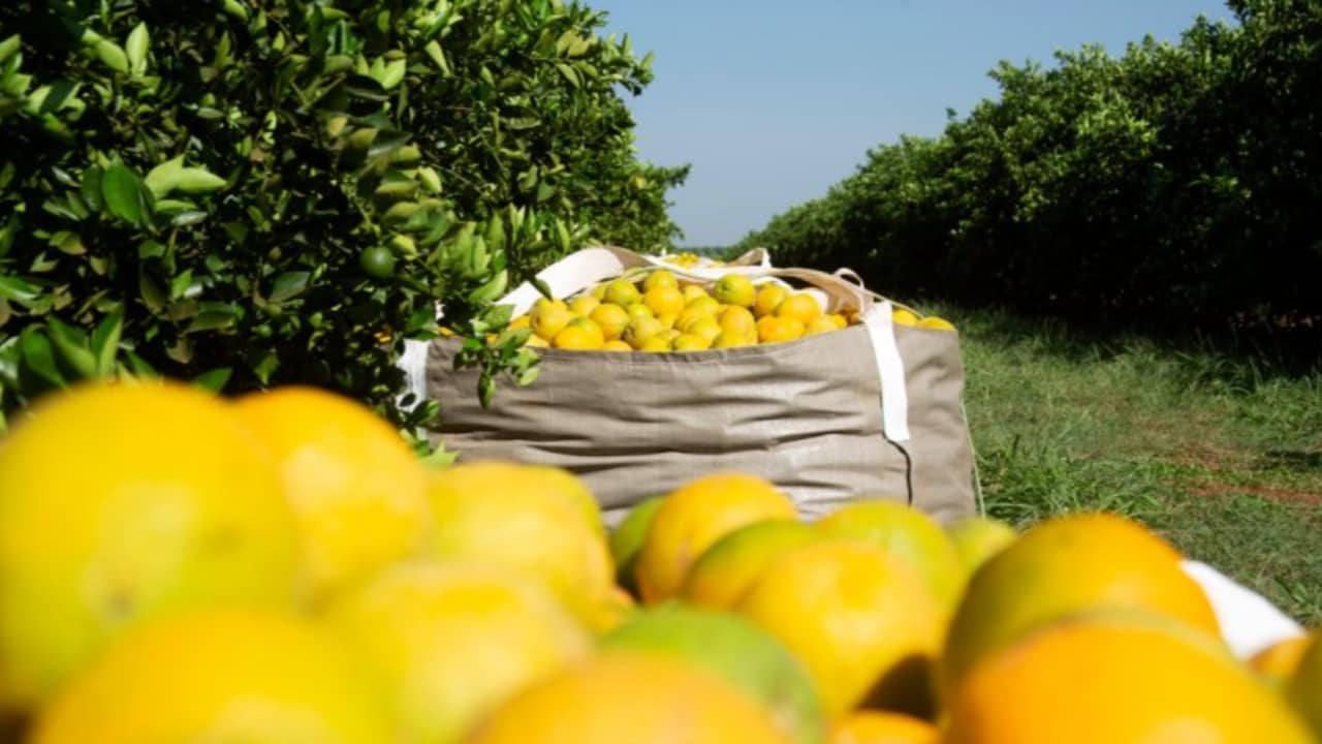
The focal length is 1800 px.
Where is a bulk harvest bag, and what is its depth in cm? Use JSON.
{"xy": [725, 403], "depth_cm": 312.7}
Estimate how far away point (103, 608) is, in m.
1.262
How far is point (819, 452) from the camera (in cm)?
320.2
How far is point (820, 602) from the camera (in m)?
1.450
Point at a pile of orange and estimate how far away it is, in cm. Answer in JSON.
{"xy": [685, 316], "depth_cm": 356.1}
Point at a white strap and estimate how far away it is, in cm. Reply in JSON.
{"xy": [888, 371], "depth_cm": 324.4}
